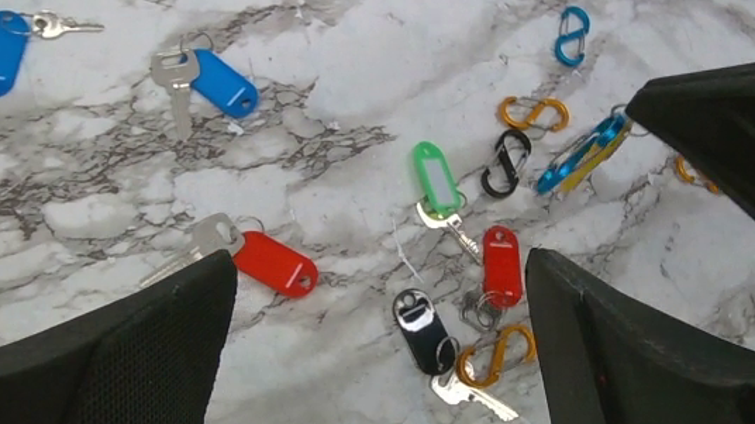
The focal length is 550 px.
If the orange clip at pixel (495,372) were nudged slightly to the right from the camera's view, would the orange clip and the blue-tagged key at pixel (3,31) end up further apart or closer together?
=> Further apart
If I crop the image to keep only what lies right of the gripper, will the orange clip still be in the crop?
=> Yes
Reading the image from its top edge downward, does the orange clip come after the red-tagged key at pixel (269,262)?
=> Yes
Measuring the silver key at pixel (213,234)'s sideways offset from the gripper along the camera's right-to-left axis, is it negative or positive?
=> Positive
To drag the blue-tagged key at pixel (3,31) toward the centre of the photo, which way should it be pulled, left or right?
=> Right
